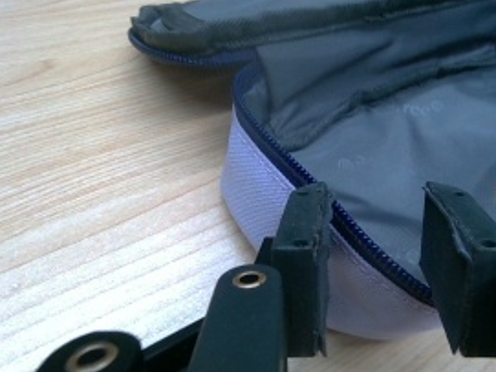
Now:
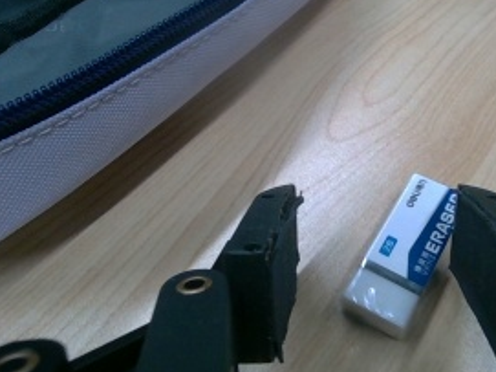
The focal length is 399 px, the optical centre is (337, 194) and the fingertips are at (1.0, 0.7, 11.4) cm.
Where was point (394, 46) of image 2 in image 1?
out of view
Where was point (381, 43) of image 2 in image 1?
out of view
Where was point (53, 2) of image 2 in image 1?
[397, 85]
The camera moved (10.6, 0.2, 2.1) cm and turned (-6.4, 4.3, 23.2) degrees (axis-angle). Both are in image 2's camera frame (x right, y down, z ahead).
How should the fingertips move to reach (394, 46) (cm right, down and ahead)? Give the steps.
Same point in image 1: out of view, so can't triangulate
Estimated depth: about 16.7 cm
Right of the camera = (x - centre x) * depth / focal length = (394 - 337) * 16.7 / 399 = 2.4 cm
Down from the camera = (y - centre y) * depth / focal length = (46 - 194) * 16.7 / 399 = -6.2 cm
Offset = (right, down, depth) - fingertips = (2.4, -6.2, 16.7) - (1.0, 0.7, 11.4) = (1.4, -6.9, 5.3) cm
Would closing now pinch that exact spot? no
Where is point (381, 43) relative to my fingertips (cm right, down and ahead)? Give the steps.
Same point in image 1: out of view, so can't triangulate
Estimated depth: about 16.8 cm
Right of the camera = (x - centre x) * depth / focal length = (381 - 337) * 16.8 / 399 = 1.9 cm
Down from the camera = (y - centre y) * depth / focal length = (43 - 194) * 16.8 / 399 = -6.4 cm
Offset = (right, down, depth) - fingertips = (1.9, -6.4, 16.8) - (1.0, 0.7, 11.4) = (0.9, -7.1, 5.4) cm
Would closing now pinch that exact spot? no
